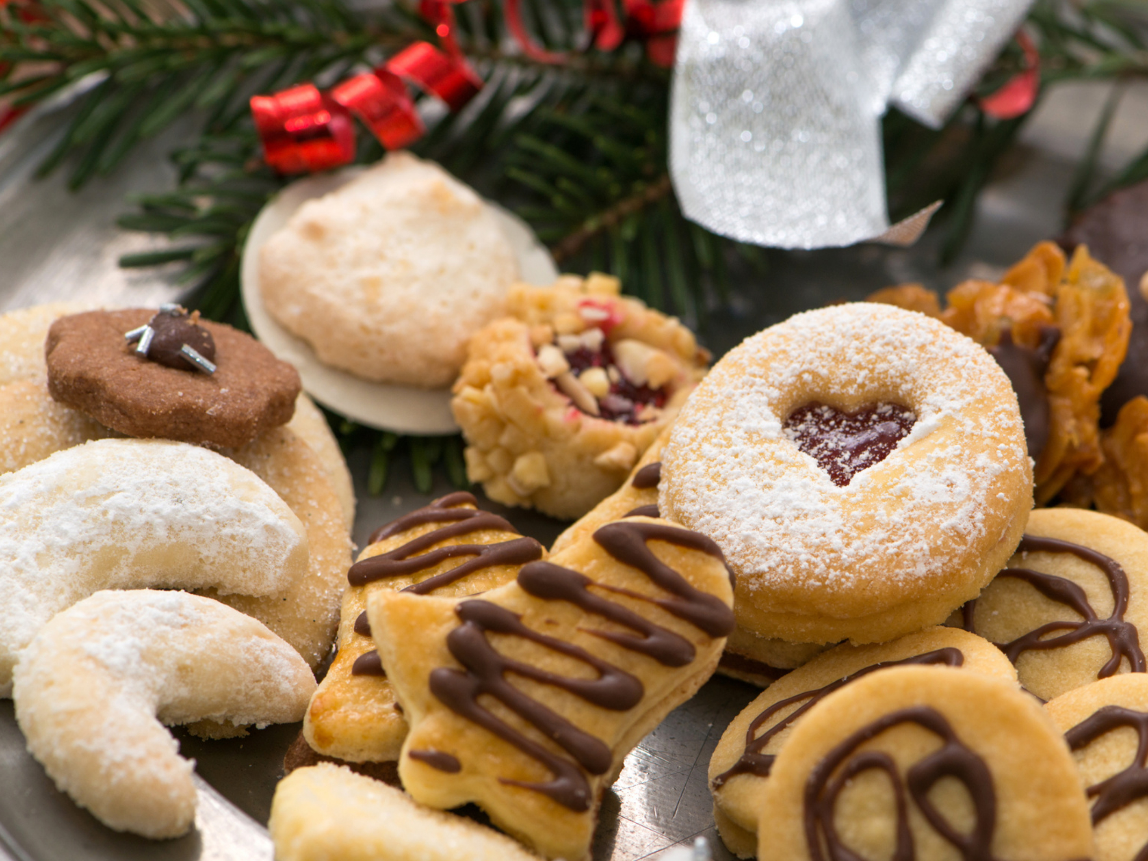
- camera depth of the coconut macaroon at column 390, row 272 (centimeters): 26.1
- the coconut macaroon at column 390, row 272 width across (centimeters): 4.1
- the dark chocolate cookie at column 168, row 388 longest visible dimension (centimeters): 3.5
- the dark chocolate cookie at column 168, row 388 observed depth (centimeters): 22.2
